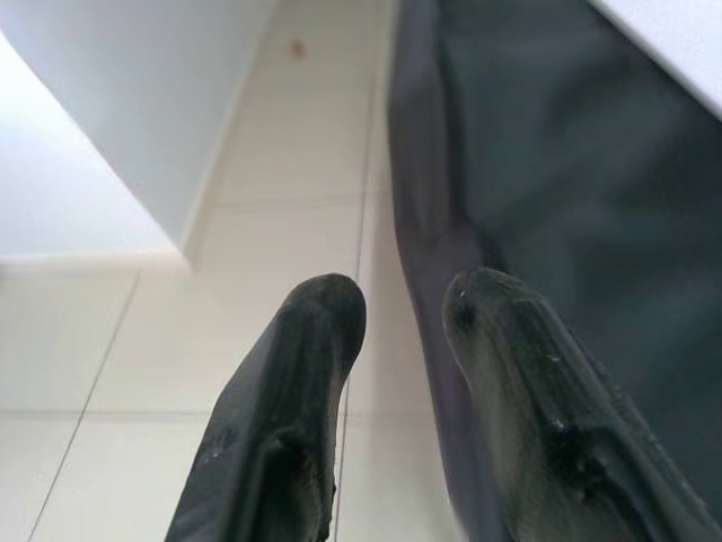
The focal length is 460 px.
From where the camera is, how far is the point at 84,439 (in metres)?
0.825

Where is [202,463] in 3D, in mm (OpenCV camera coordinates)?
(-22, 26, 62)

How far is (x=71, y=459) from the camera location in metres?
0.817

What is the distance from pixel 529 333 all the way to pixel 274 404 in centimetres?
3.8

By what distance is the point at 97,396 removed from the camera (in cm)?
84.6

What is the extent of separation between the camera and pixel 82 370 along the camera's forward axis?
0.866m

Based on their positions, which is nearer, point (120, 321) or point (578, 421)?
point (578, 421)

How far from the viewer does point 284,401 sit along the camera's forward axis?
62mm

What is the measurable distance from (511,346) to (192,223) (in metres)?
0.974

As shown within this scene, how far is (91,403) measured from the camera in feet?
2.770

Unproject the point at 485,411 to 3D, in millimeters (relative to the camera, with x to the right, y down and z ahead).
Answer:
(20, 24, 78)

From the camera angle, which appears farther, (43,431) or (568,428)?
(43,431)

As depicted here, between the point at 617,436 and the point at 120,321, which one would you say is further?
the point at 120,321

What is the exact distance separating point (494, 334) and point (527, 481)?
0.070ft

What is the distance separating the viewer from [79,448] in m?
0.821

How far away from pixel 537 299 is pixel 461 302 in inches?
0.62

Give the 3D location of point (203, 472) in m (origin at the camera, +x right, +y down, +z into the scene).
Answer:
(-0.021, 0.027, 0.061)

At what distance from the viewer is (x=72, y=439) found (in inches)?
32.72

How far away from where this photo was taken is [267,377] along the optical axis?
0.065m
